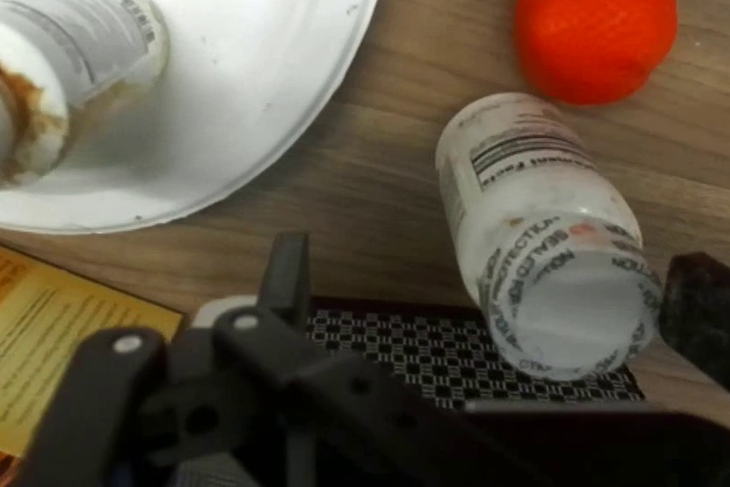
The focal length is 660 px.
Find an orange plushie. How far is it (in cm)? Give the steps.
Location: (594, 22)
Endpoints: (514, 23), (677, 23)
Span in pixels = 677 - 514 = 163 px
Actual span ≈ 4.3 cm
Depth = focal length · actual span / span in pixels = 660 · 4.3 / 163 = 17.4 cm
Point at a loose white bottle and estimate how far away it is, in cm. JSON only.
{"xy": [532, 199], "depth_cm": 15.1}
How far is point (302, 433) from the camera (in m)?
0.09
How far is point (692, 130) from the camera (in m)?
0.22
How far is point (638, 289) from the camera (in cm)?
13.8
